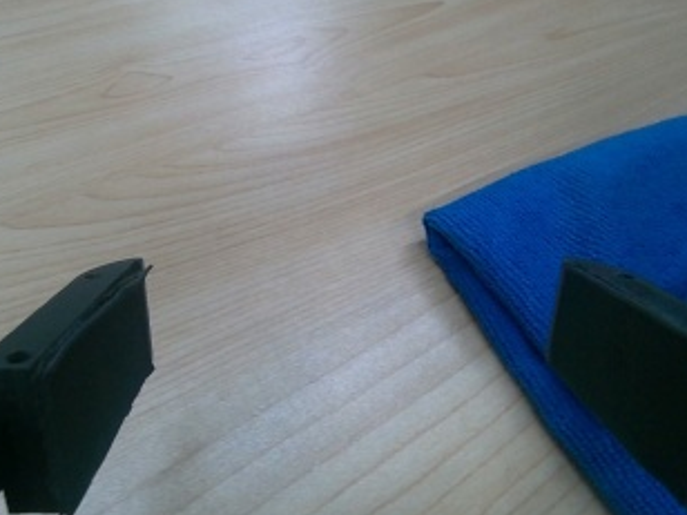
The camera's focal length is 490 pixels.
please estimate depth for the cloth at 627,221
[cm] 18 cm
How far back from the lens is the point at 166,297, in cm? 16 cm
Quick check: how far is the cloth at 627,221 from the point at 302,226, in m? 0.12 m
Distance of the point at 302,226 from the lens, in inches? 7 in
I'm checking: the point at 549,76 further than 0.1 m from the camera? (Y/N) Y
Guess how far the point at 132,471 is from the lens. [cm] 13 cm
